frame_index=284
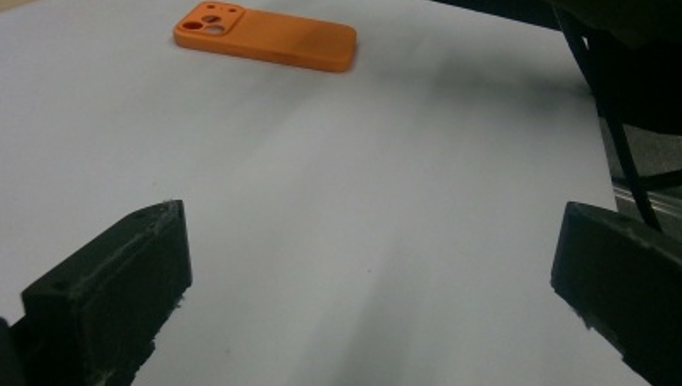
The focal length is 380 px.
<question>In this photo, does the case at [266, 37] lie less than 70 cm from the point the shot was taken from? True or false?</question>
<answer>true</answer>
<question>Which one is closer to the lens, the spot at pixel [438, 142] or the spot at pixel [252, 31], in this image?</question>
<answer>the spot at pixel [438, 142]</answer>
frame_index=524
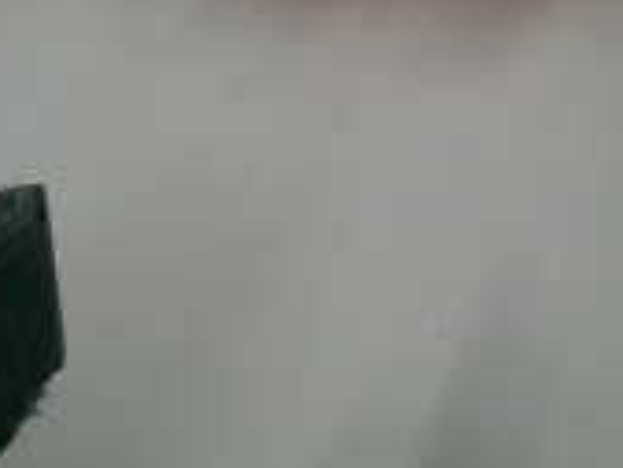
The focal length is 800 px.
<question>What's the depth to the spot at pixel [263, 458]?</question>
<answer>16.7 cm</answer>
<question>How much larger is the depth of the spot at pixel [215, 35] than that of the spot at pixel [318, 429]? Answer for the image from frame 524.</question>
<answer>7.5 cm</answer>
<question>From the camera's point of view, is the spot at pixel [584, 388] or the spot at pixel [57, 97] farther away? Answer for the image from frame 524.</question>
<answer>the spot at pixel [57, 97]</answer>
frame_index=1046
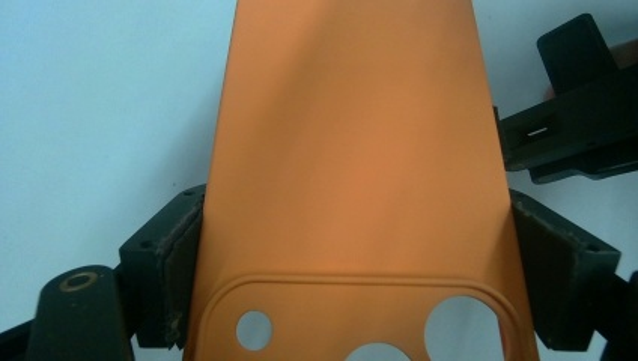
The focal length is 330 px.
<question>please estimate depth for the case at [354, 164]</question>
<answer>7.5 cm</answer>
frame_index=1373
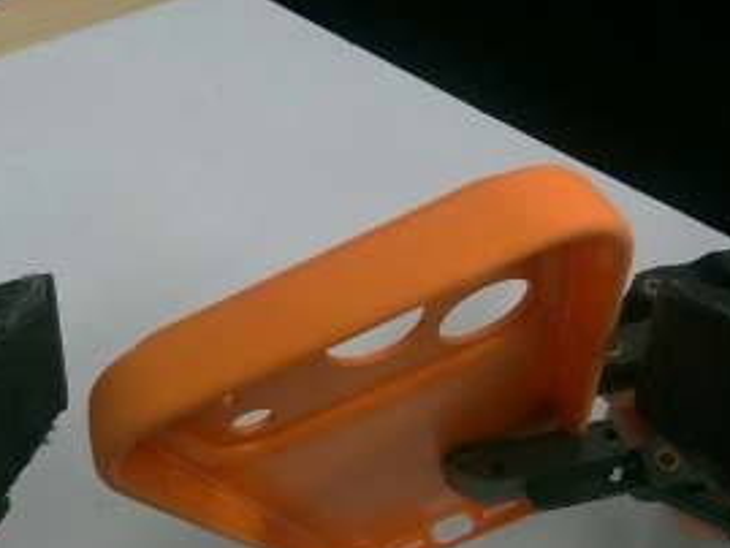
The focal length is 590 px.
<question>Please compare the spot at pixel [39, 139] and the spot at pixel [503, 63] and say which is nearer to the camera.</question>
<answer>the spot at pixel [39, 139]</answer>
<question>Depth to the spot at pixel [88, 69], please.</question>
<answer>34.9 cm</answer>
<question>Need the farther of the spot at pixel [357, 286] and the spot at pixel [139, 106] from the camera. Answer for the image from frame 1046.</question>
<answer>the spot at pixel [139, 106]</answer>
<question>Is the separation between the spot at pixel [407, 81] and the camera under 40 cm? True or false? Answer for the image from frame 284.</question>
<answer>true</answer>
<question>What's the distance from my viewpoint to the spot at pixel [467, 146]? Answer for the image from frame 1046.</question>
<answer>7.8 cm</answer>
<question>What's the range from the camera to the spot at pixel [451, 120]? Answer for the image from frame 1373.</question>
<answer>44.2 cm</answer>
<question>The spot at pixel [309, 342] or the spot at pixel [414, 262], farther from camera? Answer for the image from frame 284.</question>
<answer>the spot at pixel [414, 262]</answer>
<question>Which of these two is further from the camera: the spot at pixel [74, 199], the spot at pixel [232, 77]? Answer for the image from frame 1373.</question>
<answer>the spot at pixel [232, 77]</answer>
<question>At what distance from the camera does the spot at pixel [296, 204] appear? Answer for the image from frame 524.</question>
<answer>20.8 cm</answer>
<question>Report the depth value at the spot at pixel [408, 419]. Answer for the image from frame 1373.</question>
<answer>12.9 cm</answer>
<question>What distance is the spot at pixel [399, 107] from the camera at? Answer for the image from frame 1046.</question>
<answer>8.0 cm</answer>
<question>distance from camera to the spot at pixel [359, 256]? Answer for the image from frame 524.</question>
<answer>19.9 cm</answer>
